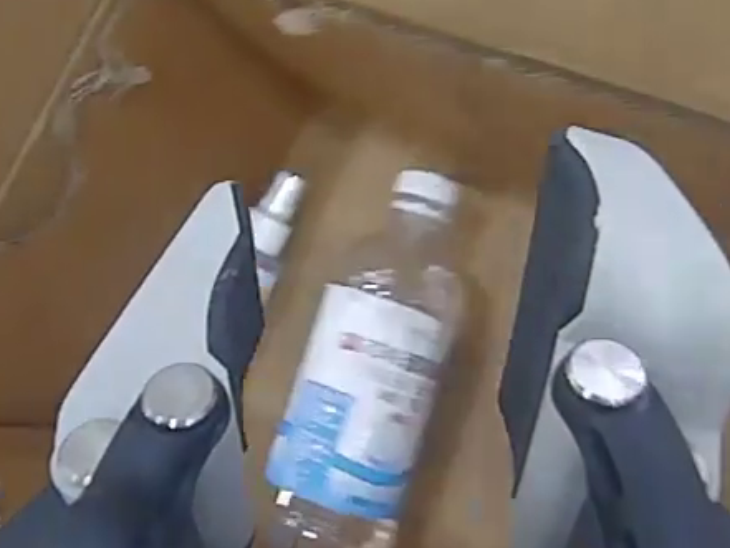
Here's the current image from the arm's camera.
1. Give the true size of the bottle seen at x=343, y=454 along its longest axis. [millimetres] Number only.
178
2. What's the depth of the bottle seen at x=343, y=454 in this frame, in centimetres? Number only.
34
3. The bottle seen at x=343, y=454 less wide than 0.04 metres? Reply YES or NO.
NO
